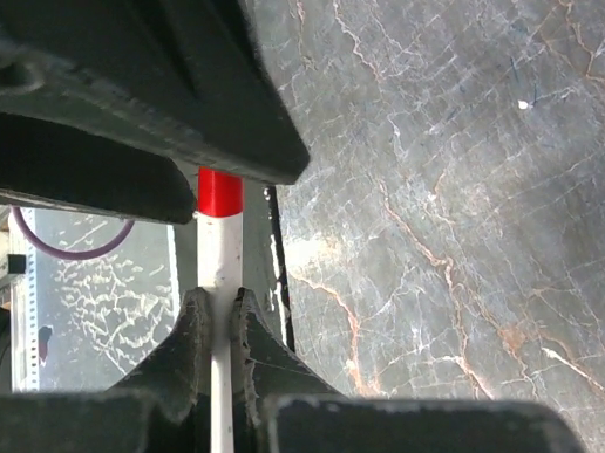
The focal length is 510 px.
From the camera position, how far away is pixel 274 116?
126mm

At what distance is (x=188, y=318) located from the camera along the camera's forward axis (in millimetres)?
112

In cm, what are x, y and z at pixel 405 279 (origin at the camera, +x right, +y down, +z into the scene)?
(5.3, 2.8, 27.9)

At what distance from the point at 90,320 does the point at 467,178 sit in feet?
1.395

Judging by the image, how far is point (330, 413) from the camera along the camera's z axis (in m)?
0.034

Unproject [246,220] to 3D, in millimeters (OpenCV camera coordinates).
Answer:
(-41, -4, 367)

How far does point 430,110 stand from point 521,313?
110mm

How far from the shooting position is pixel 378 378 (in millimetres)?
285

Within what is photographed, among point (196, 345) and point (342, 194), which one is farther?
point (342, 194)

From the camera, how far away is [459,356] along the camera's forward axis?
256 mm

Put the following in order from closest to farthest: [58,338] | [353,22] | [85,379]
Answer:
[353,22] < [85,379] < [58,338]

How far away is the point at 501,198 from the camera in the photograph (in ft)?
0.818

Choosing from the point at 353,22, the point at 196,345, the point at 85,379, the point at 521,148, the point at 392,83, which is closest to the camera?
the point at 196,345

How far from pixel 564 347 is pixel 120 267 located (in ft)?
1.282

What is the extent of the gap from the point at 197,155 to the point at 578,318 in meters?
0.186

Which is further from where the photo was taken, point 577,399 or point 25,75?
point 577,399

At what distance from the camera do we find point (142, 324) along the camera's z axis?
0.452 metres

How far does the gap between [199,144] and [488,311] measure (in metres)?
0.189

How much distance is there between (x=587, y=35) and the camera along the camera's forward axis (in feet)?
0.760

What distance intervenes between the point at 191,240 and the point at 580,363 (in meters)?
0.278

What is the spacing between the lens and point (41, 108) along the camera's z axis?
0.262 ft

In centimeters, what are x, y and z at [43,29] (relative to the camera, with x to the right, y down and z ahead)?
(-3.9, -3.0, 7.2)

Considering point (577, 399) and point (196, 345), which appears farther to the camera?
point (577, 399)
